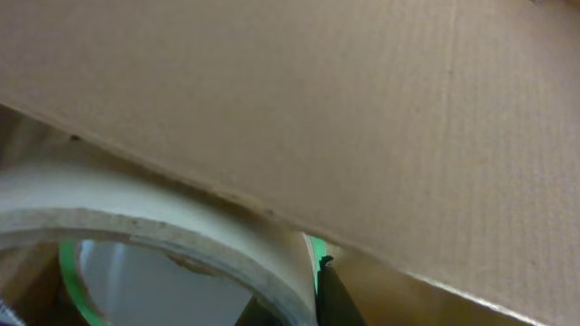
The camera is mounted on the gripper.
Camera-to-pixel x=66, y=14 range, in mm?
69 mm
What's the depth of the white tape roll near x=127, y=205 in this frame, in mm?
64 mm
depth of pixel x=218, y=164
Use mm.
64 mm
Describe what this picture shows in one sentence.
A close-up view shows a pale roll under a brown cardboard flap, with a green-edged ring behind it and dark gripper tips at the bottom.
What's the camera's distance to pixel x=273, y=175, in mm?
67 mm
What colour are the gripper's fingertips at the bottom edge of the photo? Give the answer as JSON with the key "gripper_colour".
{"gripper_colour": "black"}
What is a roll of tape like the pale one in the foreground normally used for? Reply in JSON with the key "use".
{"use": "sticking or sealing things together"}
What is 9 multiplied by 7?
9 multiplied by 7 is 63.
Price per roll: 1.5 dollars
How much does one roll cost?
1.5 dollars
